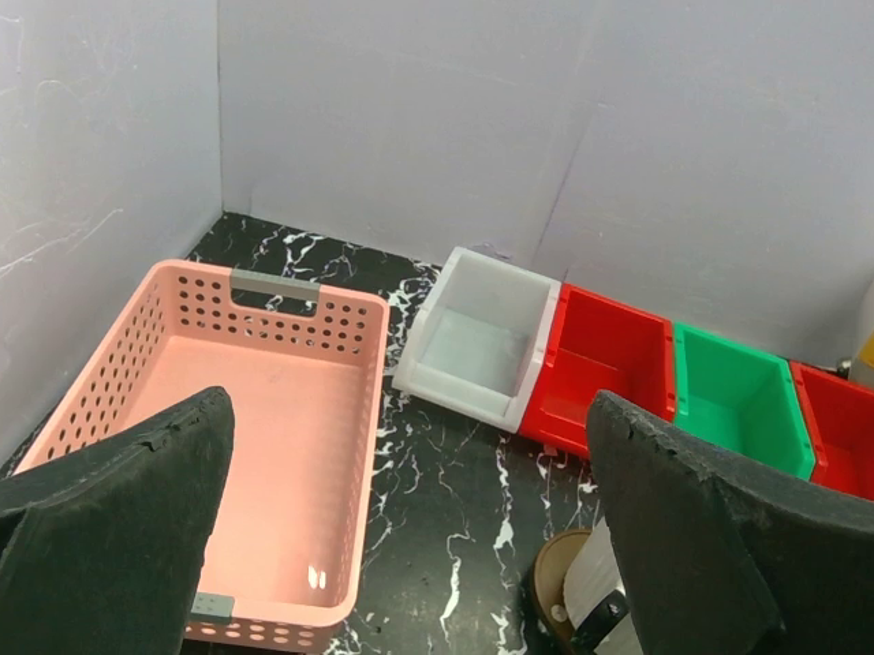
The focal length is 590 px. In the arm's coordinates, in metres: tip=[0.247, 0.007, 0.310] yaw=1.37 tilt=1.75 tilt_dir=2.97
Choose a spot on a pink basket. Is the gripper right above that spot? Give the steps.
Pink basket: pixel (298, 365)
Where the gripper would land: below the picture
Gap right in the picture: about -0.054 m
Gap up in the picture: about 0.310 m
Picture right, in the arm's axes = (cos(yaw), sin(yaw)) = (cos(1.37), sin(1.37)) = (0.199, 0.980)
Picture up, in the arm's axes = (-sin(yaw), cos(yaw)) = (-0.980, 0.199)
Move = gap right * picture right + gap up * picture up = -0.054 * (0.199, 0.980) + 0.310 * (-0.980, 0.199) = (-0.315, 0.009) m
Goal = tip + move = (0.247, 0.007) + (-0.315, 0.009) = (-0.068, 0.016) m
Distance to move = sqrt((-0.315)^2 + 0.009^2) = 0.315 m
Lined up (within 0.02 m)? 0.315 >= 0.02, so no
